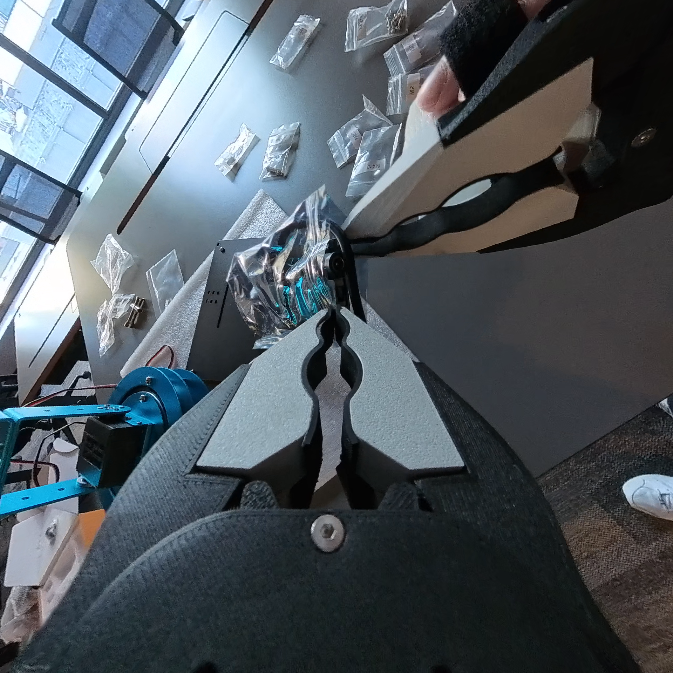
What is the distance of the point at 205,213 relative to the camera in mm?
364

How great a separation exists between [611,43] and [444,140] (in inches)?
1.72

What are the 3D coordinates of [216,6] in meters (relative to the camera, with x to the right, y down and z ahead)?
(-0.190, -0.524, 0.448)

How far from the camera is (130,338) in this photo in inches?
15.78

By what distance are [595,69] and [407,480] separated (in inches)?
4.85

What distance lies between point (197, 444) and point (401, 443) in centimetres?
5.0

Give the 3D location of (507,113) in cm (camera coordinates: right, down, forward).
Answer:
(5.4, -7.1, 8.9)

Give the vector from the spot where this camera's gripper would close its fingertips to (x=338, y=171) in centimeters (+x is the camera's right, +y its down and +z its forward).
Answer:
(0.2, -14.5, 11.9)

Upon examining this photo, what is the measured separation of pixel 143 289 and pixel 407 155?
1.400 ft

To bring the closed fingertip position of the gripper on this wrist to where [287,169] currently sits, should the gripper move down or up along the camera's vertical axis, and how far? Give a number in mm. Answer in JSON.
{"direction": "up", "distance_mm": 167}

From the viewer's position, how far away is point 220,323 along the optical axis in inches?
11.81

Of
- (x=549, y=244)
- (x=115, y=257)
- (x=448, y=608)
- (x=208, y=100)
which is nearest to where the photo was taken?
(x=448, y=608)

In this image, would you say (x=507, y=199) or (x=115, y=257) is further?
(x=115, y=257)

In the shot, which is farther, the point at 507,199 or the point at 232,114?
the point at 232,114

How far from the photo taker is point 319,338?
0.11 m

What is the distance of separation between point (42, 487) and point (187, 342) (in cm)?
16.8

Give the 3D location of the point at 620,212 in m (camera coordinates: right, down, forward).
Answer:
(0.123, -0.053, 0.122)

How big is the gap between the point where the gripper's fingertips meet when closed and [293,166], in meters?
0.23

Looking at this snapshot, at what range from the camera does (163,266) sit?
15.01 inches

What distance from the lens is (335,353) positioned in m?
0.23

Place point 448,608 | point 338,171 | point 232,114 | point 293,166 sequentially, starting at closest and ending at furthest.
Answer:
point 448,608 → point 338,171 → point 293,166 → point 232,114

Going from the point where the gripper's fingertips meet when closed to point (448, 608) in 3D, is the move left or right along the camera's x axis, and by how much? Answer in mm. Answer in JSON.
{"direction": "right", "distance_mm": 17}

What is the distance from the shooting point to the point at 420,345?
0.675ft

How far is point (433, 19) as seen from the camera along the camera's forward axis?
24.7 centimetres

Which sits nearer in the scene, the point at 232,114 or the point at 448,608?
the point at 448,608

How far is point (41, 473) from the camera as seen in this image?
1078 millimetres

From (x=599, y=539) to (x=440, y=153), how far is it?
130.5 cm
